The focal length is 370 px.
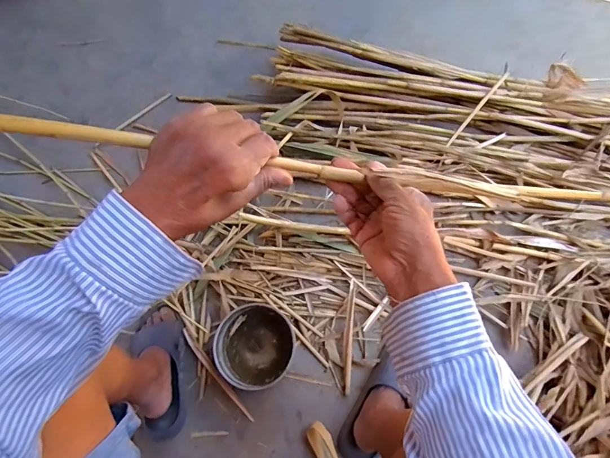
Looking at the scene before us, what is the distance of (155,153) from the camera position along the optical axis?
0.295 metres

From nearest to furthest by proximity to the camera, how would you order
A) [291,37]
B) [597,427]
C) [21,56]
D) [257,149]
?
[257,149] → [597,427] → [291,37] → [21,56]

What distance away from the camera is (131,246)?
0.915 ft

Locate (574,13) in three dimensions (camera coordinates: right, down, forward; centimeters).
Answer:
(80.8, -64.7, 111.3)

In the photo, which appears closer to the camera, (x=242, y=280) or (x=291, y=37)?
(x=242, y=280)

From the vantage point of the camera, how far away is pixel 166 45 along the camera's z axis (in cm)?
104.4

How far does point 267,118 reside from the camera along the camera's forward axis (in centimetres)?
88.5

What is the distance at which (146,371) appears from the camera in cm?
65.2

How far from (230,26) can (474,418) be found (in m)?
1.105

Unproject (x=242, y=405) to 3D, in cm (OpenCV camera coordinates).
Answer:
(-13.0, 36.5, 76.9)

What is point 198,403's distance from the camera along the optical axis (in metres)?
0.775

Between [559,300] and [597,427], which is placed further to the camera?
[559,300]

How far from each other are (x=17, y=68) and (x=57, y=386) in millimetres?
1153

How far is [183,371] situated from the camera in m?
0.765

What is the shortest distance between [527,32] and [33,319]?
1.331 m

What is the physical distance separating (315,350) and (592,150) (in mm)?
780

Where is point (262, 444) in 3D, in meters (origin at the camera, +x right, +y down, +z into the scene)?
(-0.086, 0.435, 0.748)

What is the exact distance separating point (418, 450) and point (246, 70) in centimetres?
90.5

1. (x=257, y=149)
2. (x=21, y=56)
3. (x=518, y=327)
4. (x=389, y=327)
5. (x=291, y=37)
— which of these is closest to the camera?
(x=257, y=149)

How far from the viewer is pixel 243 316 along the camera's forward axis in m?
0.794

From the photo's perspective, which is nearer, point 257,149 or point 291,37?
point 257,149

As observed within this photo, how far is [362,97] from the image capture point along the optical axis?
89.2 cm

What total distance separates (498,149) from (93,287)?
895 mm
